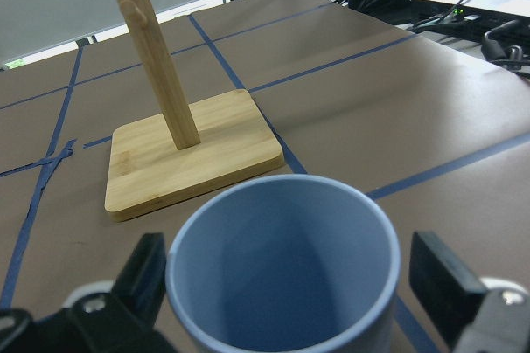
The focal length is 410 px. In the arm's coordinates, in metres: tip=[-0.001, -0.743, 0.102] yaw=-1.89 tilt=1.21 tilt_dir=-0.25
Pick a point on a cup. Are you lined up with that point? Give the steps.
Cup: at (283, 265)
Going straight down, the gripper lands at: (304, 321)
Offset right in the picture ~ -0.004 m
Offset up in the picture ~ 0.010 m
Picture right, in the arm's axes = (cos(yaw), sin(yaw)) = (cos(-1.89), sin(-1.89)) = (-0.314, -0.949)
Picture up, in the arm's axes = (-sin(yaw), cos(yaw)) = (0.949, -0.314)
Move = offset right * picture right + offset up * picture up = -0.004 * (-0.314, -0.949) + 0.010 * (0.949, -0.314) = (0.011, 0.001) m
Target = tip + move = (-0.001, -0.743) + (0.011, 0.001) = (0.010, -0.742) m
Length of the move = sqrt(0.011**2 + 0.001**2) = 0.011 m
Lined up (within 0.02 m)? 0.011 < 0.02, so yes
